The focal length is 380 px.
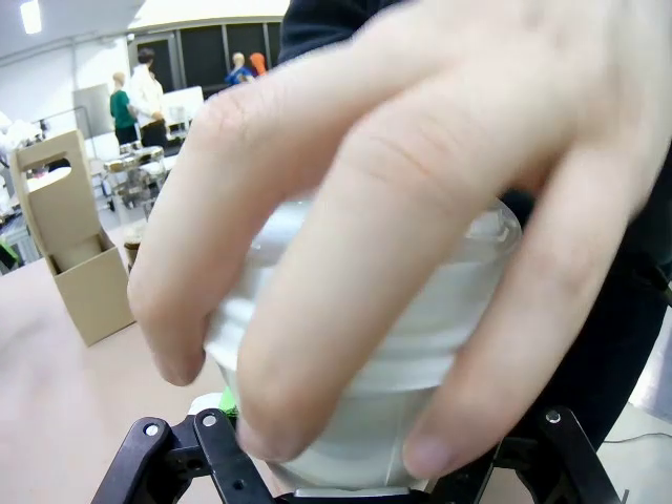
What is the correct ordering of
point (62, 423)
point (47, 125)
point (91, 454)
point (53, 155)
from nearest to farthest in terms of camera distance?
point (91, 454) → point (62, 423) → point (53, 155) → point (47, 125)

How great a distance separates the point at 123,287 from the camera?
1.230ft

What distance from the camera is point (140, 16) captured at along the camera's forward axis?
4.27m

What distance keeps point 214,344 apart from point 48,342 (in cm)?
44.2

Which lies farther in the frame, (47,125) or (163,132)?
(47,125)

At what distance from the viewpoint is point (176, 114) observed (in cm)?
434.9

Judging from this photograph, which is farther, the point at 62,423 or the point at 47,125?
the point at 47,125

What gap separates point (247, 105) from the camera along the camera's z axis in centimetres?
6.0

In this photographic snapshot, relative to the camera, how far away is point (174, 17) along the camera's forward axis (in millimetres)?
4541

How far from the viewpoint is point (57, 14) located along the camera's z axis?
3107 millimetres

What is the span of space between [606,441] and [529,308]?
4.471 ft

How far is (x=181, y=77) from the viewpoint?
4.96 meters

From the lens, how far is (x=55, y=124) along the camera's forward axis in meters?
4.26

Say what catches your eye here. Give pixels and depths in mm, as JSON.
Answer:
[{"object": "dome lid", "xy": [419, 314], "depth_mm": 66}]

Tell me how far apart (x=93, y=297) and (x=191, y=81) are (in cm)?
581.8

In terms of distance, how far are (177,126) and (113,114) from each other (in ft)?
3.14

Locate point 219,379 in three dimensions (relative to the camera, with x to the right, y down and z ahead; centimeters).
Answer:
(-9.9, 10.0, 30.6)

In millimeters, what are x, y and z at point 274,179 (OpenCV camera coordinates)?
(-10, -14, 62)
